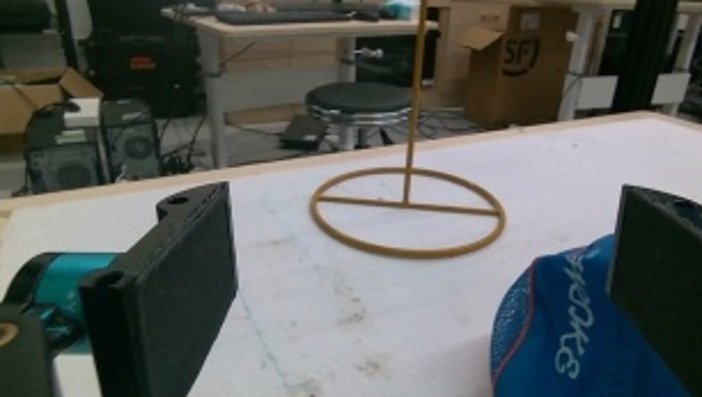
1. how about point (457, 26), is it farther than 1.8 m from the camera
yes
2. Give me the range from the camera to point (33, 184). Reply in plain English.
Its depth is about 1.3 m.
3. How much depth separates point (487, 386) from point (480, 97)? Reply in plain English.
Point (480, 97) is 2.5 m farther back.
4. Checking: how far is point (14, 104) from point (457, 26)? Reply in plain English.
It's about 2.3 m.
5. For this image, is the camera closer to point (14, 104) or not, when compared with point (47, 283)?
no
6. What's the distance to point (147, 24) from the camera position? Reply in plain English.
About 2.7 m from the camera.
